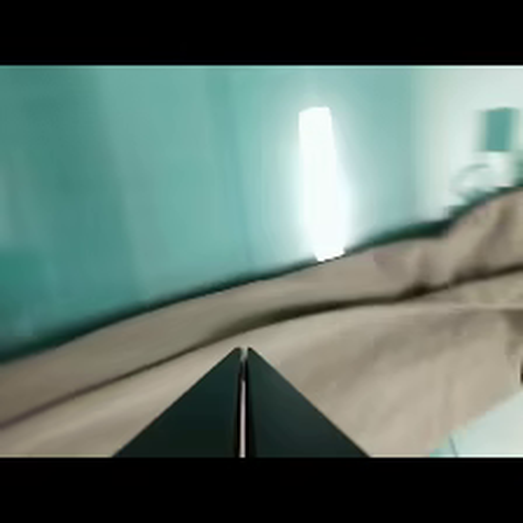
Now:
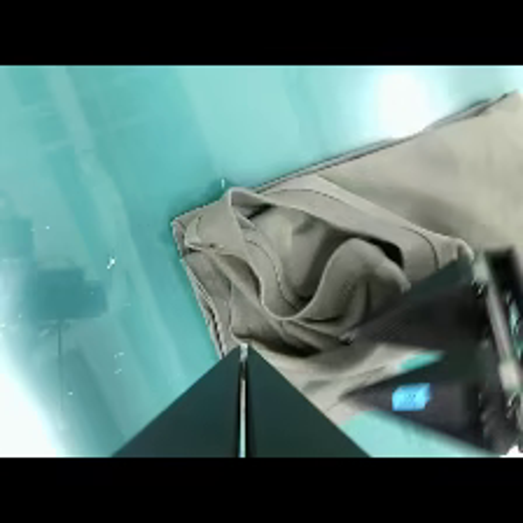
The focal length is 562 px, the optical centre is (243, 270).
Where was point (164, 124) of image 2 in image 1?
out of view
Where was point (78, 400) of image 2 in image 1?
out of view
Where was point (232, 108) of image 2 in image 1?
[75, 185]
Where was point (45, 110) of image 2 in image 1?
out of view
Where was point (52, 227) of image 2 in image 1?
out of view
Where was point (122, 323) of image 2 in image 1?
out of view
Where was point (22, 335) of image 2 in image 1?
out of view
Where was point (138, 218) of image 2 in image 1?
out of view
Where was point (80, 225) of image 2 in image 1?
out of view
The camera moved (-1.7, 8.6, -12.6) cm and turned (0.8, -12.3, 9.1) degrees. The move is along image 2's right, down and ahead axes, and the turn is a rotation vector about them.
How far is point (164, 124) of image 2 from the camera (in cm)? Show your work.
Same point in image 1: out of view, so can't triangulate
Depth: about 37.8 cm
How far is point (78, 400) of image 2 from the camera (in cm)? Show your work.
Same point in image 1: out of view, so can't triangulate
Depth: about 37.4 cm
